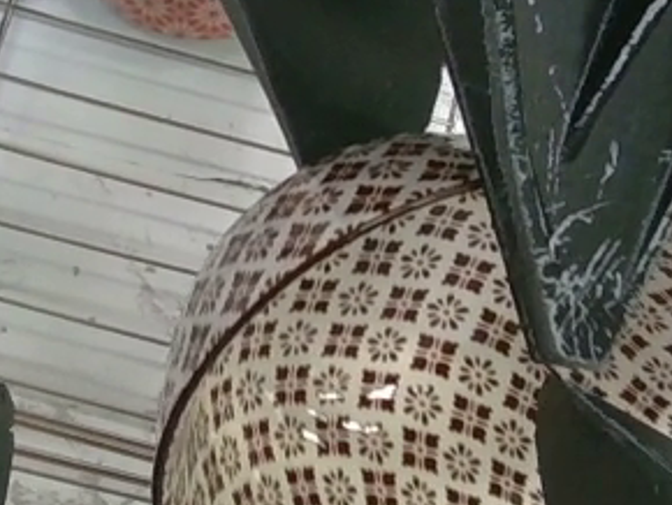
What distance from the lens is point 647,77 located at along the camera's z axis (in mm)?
136

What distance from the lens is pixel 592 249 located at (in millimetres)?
139

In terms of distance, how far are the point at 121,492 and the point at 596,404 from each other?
27.3 centimetres

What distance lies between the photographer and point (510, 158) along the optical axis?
0.130 meters

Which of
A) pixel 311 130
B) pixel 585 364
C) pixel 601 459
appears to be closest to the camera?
pixel 601 459

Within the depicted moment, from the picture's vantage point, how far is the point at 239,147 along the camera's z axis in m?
0.401

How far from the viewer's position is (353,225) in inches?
6.67

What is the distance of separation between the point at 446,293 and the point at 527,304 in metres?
0.061

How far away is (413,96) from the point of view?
21.0cm

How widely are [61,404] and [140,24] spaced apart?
162mm

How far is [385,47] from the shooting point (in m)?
0.205

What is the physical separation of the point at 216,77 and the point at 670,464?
1.086 feet

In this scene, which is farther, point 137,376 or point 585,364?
point 137,376

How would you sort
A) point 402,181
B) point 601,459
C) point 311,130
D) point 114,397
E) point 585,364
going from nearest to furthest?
point 601,459, point 585,364, point 402,181, point 311,130, point 114,397

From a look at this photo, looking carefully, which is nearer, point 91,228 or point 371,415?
point 371,415

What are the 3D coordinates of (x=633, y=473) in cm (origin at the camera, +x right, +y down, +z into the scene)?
(3.5, 2.6, 10.9)

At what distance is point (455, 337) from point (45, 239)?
0.236 metres

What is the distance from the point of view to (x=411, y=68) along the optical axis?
208mm

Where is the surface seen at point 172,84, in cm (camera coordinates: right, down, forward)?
(-7.3, -7.4, 40.4)

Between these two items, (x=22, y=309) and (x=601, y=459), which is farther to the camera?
(x=22, y=309)

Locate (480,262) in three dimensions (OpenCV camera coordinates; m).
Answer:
(0.030, 0.002, 0.195)

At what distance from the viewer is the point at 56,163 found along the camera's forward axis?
0.391m

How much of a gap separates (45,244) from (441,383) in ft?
0.757
